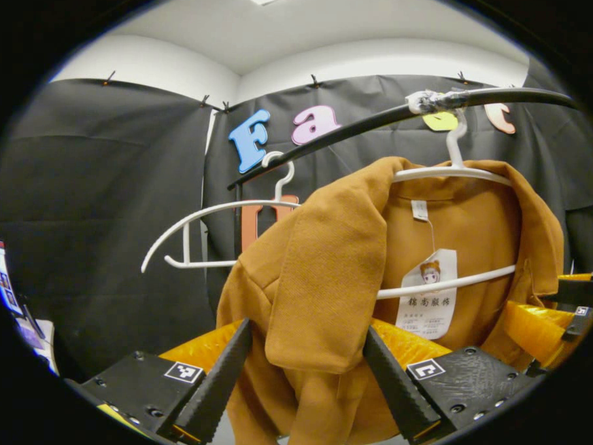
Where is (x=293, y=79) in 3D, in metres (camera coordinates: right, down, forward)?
(-0.037, -1.356, 1.363)

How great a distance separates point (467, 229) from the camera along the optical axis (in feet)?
0.416

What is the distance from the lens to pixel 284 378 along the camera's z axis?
11.1 centimetres

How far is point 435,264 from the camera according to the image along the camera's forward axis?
5.05 inches

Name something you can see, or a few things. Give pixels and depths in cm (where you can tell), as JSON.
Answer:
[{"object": "dark rail", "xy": [475, 101]}, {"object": "mustard-brown jacket", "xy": [337, 264], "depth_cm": 10.2}, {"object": "paper tag", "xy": [428, 300], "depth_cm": 12.4}, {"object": "white hanger", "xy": [457, 171]}]

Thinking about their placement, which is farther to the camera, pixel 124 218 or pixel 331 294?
pixel 124 218

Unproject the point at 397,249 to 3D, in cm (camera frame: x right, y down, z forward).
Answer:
(7.3, 2.1, 13.7)

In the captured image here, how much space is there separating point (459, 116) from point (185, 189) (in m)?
0.967

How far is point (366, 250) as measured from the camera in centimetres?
10.3

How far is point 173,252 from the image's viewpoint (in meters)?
0.760

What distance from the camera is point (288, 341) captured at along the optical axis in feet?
0.300

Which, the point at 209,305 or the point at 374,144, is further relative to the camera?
the point at 209,305

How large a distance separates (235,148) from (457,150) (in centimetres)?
97.3

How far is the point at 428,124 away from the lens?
0.573 m

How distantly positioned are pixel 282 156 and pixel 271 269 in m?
0.213

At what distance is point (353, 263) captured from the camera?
0.335ft

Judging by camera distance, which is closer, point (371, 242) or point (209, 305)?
point (371, 242)

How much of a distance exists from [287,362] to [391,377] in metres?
0.054
